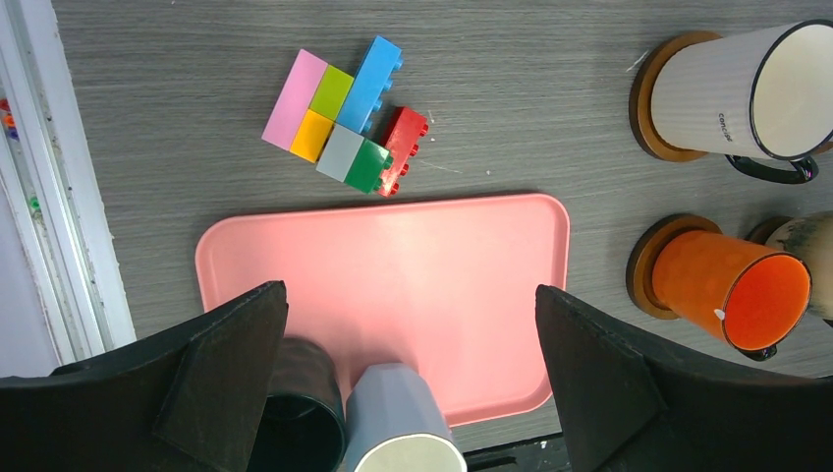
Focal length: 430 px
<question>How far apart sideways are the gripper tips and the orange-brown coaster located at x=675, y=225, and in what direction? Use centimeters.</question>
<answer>Right: 25.0 centimeters</answer>
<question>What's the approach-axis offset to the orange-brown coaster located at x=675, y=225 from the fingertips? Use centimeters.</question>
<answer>~18.6 centimeters</answer>
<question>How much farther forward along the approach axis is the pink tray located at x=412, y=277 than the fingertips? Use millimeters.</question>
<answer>~128 millimeters</answer>
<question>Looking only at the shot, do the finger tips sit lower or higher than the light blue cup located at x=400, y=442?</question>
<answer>Higher</answer>
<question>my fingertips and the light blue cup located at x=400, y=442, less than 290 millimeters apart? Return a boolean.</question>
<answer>True</answer>
